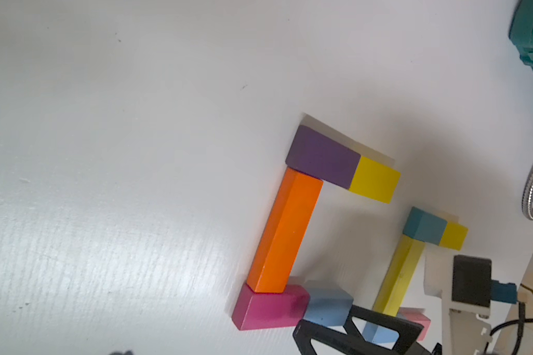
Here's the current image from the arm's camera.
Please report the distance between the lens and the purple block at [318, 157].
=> Seen from the camera, the purple block at [318, 157] lies at a depth of 25.5 centimetres.
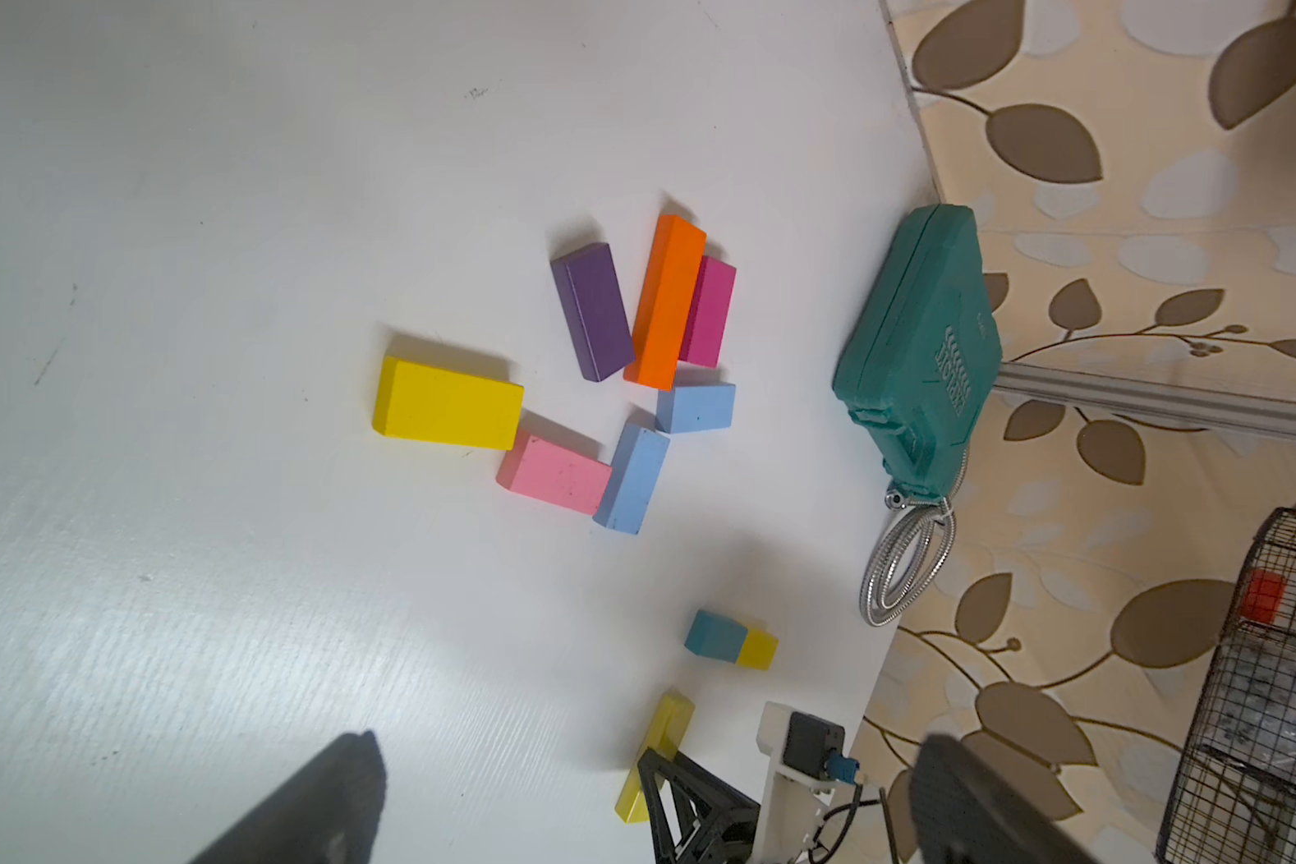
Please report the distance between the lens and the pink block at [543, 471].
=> Seen from the camera, the pink block at [543, 471] lies at a depth of 28.0 centimetres.
